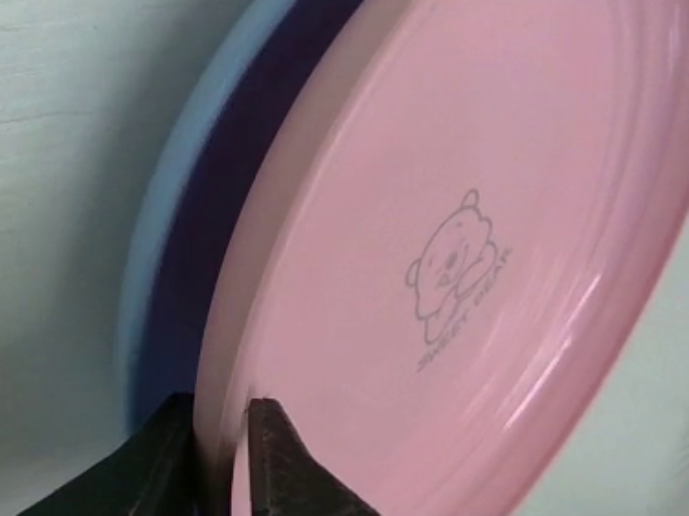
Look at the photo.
<question>distance from camera to the surface at (158, 250)?
A: 5.3 in B: 0.7 in C: 1.4 in D: 2.7 in</question>
<answer>A</answer>
<question>depth of the surface at (419, 254) relative to the surface at (8, 241), how much more
A: 2.4 in B: 4.8 in</question>
<answer>A</answer>
<question>Which is nearer in depth, the surface at (542, 493) or the surface at (469, 491)?
A: the surface at (469, 491) B: the surface at (542, 493)</question>
<answer>A</answer>
<question>How distant is the surface at (158, 250) from the surface at (283, 140)?
A: 1.5 in B: 2.2 in</question>
<answer>A</answer>
<question>How far away does the surface at (283, 140) sit from the point where this was shot?
A: 4.4 in B: 2.3 in</question>
<answer>A</answer>
<question>Find the depth of the surface at (92, 480).
A: 1.7 in B: 3.6 in</question>
<answer>B</answer>
